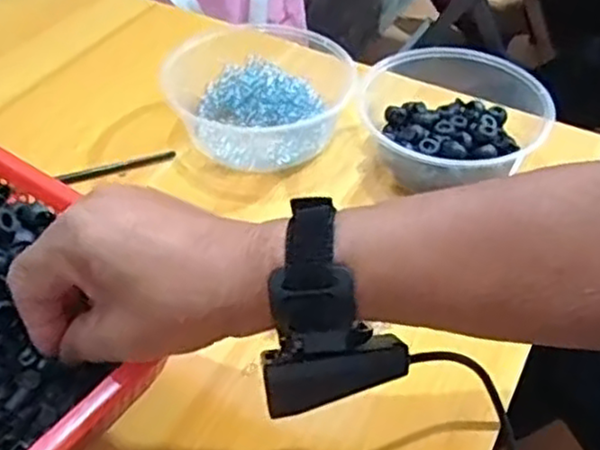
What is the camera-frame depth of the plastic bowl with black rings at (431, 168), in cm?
55.5
